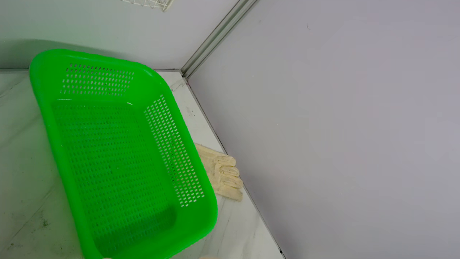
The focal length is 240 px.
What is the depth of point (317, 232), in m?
0.755
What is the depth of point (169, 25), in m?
0.619
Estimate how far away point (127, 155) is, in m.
0.529
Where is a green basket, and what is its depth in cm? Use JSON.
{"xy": [139, 190], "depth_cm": 51.5}
